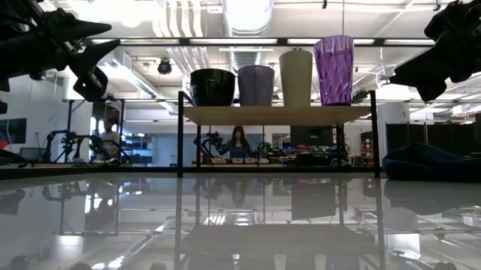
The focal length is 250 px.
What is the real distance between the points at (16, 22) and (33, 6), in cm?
9.0
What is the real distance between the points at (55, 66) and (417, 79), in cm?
57.8
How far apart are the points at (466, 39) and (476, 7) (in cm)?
4.6
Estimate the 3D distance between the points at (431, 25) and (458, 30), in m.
0.046
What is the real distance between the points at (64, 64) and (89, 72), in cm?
3.8
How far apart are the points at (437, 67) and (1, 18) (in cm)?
66.2
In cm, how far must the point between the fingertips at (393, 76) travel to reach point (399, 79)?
1.7
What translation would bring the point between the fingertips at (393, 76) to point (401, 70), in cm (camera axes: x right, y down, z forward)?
0.2, -0.6, -1.8
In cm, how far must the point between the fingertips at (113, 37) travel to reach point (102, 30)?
1.9
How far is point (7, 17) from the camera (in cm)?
38.8
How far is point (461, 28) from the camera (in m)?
0.361
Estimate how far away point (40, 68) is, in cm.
39.4
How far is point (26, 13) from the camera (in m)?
0.324
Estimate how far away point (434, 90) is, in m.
0.401
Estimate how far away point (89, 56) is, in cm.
39.3
